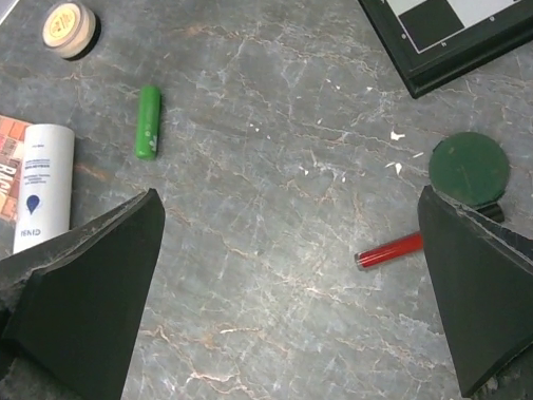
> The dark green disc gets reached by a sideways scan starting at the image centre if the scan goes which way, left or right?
Right
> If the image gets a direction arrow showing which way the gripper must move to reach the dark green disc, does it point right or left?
Right
